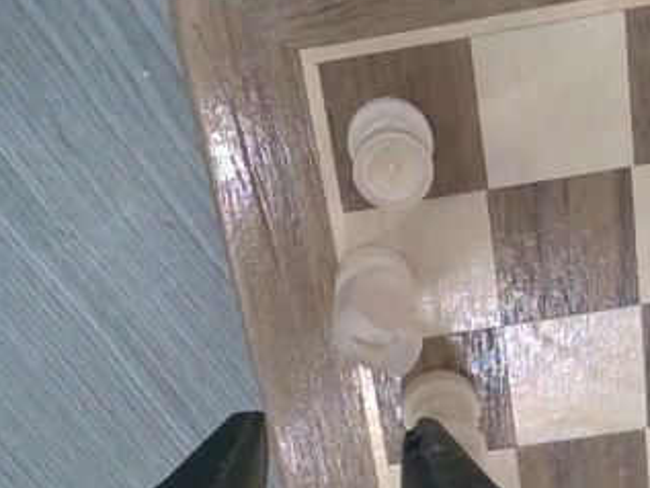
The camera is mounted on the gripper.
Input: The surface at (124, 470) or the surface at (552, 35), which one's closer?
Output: Looks like the surface at (552, 35).
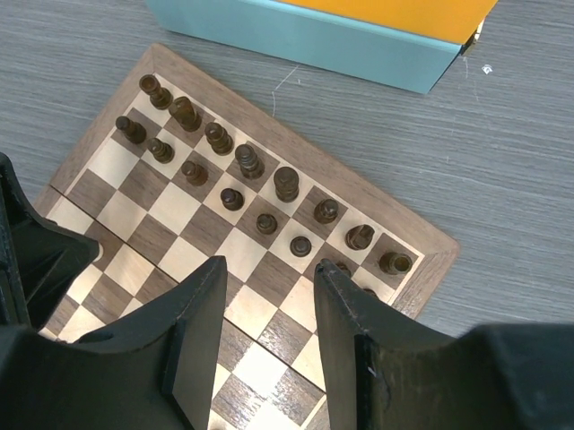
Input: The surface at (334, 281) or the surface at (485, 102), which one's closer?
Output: Looks like the surface at (334, 281).
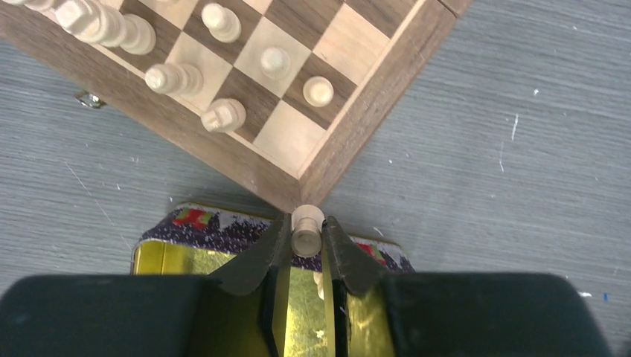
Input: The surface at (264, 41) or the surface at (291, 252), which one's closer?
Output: Looks like the surface at (291, 252).
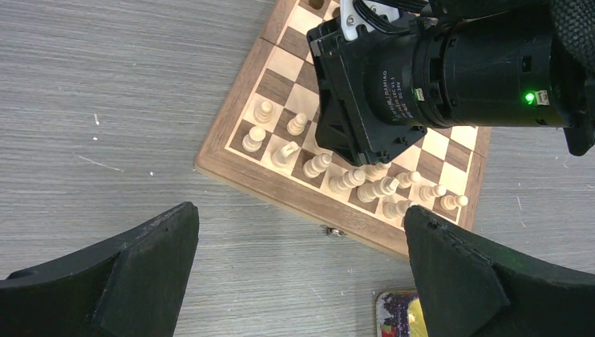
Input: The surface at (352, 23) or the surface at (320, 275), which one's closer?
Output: Looks like the surface at (352, 23).
